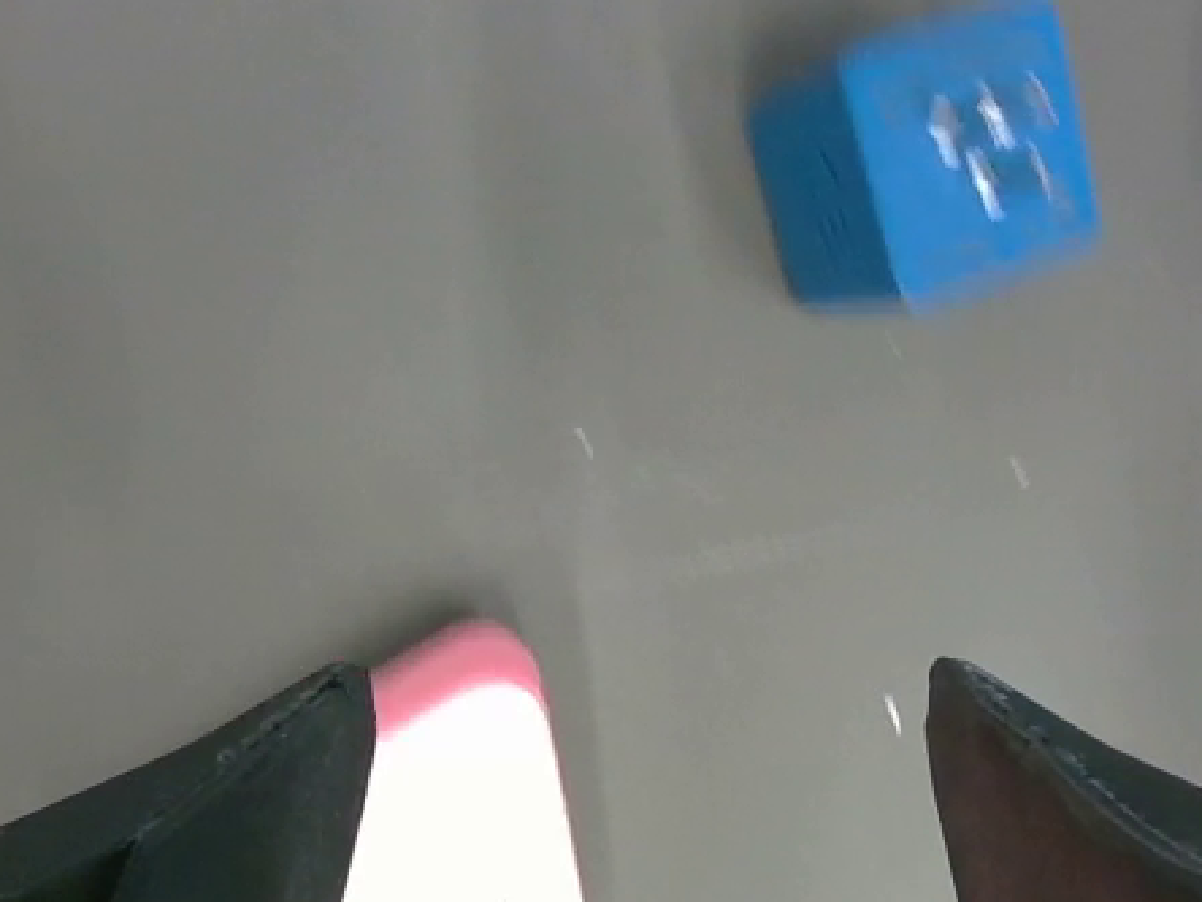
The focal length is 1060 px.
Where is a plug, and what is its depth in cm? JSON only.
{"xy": [929, 155], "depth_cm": 24.5}
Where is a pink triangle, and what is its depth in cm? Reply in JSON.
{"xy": [458, 887], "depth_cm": 27.4}
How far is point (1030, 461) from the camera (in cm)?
34.6
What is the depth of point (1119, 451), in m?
0.357
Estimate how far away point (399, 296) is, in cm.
27.2
